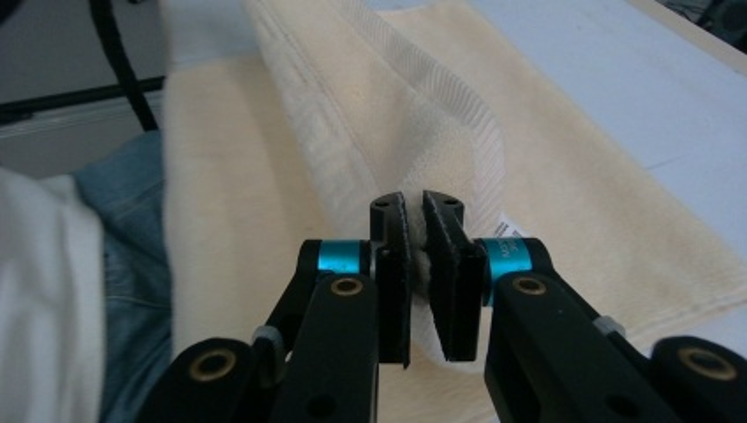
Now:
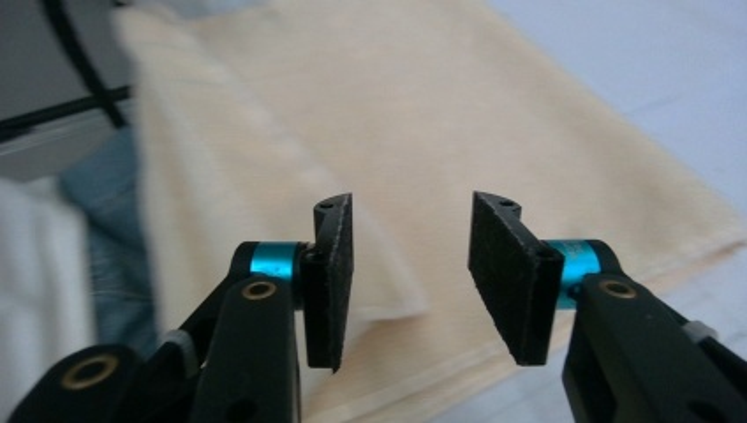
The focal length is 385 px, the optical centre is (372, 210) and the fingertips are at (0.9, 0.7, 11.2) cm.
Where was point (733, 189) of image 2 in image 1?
[734, 247]
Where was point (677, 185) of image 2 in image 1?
[685, 235]
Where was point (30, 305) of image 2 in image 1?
[48, 307]
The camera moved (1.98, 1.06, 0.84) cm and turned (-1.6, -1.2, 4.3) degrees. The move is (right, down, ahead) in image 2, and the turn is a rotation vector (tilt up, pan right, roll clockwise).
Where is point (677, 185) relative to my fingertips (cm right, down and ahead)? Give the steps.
Same point in image 1: (685, 235)
Lens distortion: small
Corrected for the turn = (685, 235) rotated by (1.6, 1.2, -4.3) degrees = (699, 200)
Disparity in x = 699 - 677 = 22 px
Pixels from centre = 699 - 372 = 327 px
Depth = (focal length · move right - pixels from centre · move ahead) / disparity = (385 · 1.98 - 327 · 0.84) / 22 = (762.3 - 274.68) / 22 = 487.62 / 22 = 22.2 cm
Right of the camera ≈ 17.8 cm
Down from the camera ≈ -1.5 cm
From the fingertips = (right, down, depth) - fingertips = (17.8, -1.5, 22.2) - (0.9, 0.7, 11.2) = (16.9, -2.2, 11.0) cm
If I closed now, would that point be between the fingertips? no
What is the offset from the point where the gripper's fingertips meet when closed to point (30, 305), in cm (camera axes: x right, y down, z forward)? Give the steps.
Same point in image 1: (48, 307)
Lens distortion: small
Corrected for the turn = (48, 307) rotated by (1.6, 1.2, -4.3) degrees = (71, 317)
Disparity in x = 71 - 30 = 41 px
Pixels from centre = 71 - 372 = -301 px
Depth = (focal length · move right - pixels from centre · move ahead) / disparity = (385 · 1.98 - (-301) · 0.84) / 41 = (762.3 - (-252.84)) / 41 = 1015.14 / 41 = 24.8 cm
Right of the camera ≈ -22.3 cm
Down from the camera ≈ 6.2 cm
From the fingertips = (right, down, depth) - fingertips = (-22.3, 6.2, 24.8) - (0.9, 0.7, 11.2) = (-23.2, 5.5, 13.6) cm
If I closed now, would that point be between the fingertips? no
